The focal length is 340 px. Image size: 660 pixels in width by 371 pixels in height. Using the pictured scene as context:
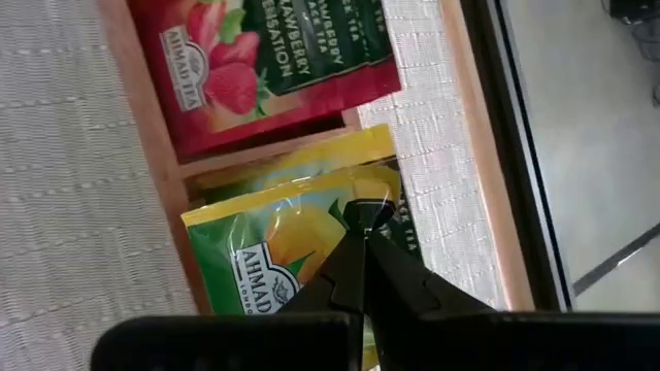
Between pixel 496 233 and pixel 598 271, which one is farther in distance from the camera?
pixel 598 271

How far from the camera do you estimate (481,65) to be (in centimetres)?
24.2

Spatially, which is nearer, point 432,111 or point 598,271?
point 432,111

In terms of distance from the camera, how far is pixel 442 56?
229mm

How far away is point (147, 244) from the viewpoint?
145mm

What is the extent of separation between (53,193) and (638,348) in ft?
0.57

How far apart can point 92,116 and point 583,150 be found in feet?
6.62

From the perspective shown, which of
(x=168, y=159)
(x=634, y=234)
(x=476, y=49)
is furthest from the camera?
(x=634, y=234)

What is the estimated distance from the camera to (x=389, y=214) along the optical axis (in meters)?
0.11

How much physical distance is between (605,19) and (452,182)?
228.3 centimetres

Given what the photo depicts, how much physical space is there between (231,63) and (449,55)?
0.541 feet

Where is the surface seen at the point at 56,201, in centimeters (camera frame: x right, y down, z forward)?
(-11.1, 0.6, 13.2)

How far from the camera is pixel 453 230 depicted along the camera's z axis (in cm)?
22.3

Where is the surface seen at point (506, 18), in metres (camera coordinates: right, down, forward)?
(0.125, -0.123, 0.242)

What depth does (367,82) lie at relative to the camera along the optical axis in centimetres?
12.0

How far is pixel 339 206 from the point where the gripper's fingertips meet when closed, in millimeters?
15

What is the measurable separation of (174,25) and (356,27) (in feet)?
0.23

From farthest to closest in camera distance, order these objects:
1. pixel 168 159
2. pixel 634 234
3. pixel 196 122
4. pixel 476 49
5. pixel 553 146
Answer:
pixel 634 234 > pixel 553 146 > pixel 476 49 > pixel 196 122 > pixel 168 159

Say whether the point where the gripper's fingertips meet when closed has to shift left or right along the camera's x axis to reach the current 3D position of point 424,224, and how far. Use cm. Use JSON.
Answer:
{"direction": "right", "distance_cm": 4.6}

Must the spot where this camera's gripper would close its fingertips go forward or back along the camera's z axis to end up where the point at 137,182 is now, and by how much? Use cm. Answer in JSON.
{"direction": "forward", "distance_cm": 3.6}

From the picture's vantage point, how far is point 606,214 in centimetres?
171.8

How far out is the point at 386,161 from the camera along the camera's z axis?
119 millimetres

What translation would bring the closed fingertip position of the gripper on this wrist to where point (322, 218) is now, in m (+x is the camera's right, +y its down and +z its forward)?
(-0.015, -0.008, 0.001)

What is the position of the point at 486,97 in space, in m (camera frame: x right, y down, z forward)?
(0.111, -0.066, 0.245)

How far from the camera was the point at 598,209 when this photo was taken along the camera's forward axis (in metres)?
1.69

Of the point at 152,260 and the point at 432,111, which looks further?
the point at 432,111
